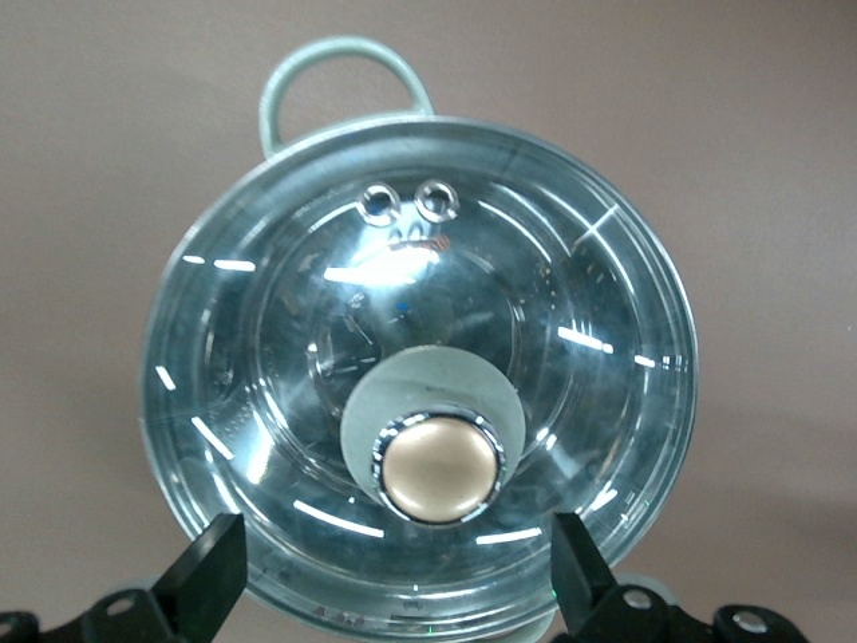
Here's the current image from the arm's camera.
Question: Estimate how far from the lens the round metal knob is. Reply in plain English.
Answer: 17.4 centimetres or so.

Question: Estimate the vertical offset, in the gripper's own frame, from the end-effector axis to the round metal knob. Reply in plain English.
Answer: 1.5 centimetres up in the tool frame.

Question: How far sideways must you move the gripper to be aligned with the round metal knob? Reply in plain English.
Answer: Looks like 1.2 centimetres to the right.

